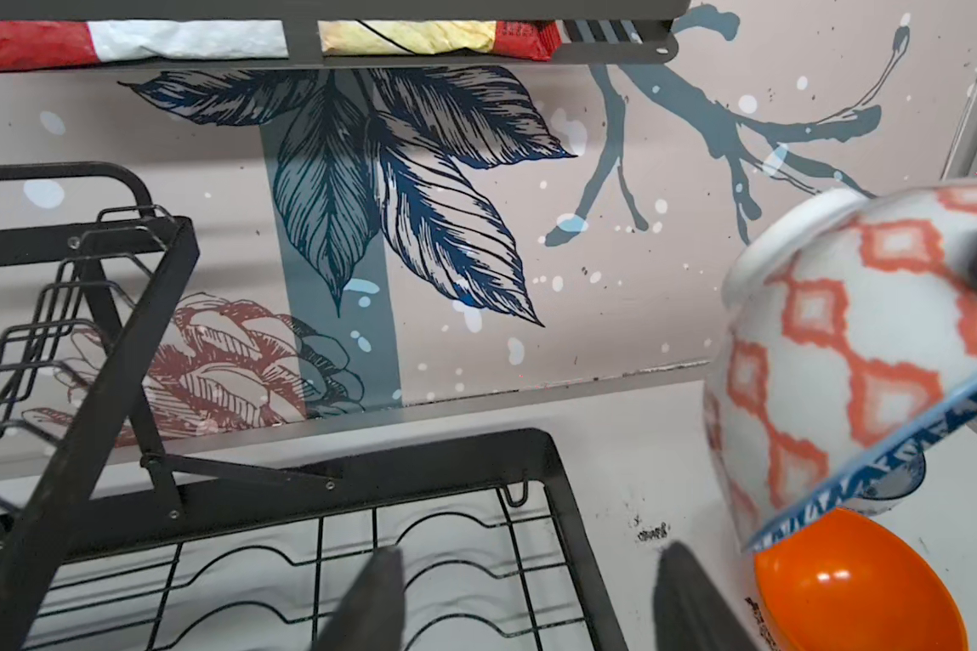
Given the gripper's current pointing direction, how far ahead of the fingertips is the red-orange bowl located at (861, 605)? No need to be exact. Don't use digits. sixteen centimetres
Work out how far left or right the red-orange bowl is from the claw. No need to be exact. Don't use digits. twenty-one centimetres right
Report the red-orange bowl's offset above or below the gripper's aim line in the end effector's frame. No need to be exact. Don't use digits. twenty-seven centimetres down
